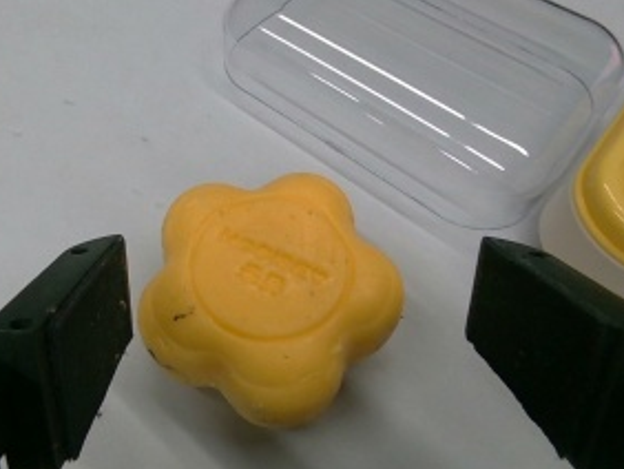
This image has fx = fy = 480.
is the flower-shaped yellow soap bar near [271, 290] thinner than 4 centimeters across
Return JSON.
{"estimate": false}
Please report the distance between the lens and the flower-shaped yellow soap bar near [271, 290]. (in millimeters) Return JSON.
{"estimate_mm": 109}
